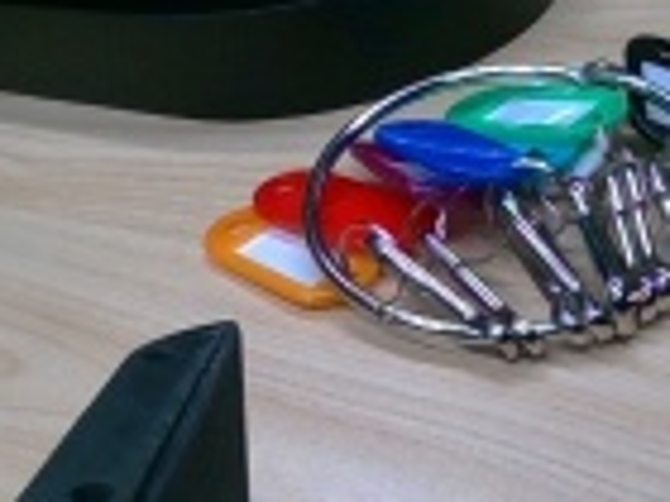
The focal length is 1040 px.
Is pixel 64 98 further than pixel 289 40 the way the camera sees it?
Yes

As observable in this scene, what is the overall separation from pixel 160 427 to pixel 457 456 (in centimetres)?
10.3

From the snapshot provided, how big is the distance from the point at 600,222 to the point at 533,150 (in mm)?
25

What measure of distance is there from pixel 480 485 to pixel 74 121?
18.2cm

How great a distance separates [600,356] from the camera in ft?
0.61

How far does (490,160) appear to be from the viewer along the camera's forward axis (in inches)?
8.68

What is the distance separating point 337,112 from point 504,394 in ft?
0.38

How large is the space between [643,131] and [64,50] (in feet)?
0.53

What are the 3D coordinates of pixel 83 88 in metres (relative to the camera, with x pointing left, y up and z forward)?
(0.070, 0.045, 0.309)

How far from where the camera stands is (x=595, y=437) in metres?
0.17

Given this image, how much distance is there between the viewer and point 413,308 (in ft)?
0.68

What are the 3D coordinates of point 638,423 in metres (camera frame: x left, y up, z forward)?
(-0.052, -0.029, 0.172)

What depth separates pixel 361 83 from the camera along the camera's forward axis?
27.8cm

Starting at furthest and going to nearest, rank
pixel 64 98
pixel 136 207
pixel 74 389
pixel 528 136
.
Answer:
pixel 64 98
pixel 136 207
pixel 528 136
pixel 74 389

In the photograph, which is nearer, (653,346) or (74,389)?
(653,346)

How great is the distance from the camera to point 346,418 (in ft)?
0.62

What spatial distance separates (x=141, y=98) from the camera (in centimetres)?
29.7

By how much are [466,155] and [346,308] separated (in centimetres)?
4.3

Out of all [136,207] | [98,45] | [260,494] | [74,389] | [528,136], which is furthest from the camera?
[98,45]

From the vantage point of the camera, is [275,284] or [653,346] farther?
[275,284]

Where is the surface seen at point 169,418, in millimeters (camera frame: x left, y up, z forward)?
(13, -13, 82)

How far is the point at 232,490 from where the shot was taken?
0.312 ft

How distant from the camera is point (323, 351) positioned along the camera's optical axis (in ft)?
0.67
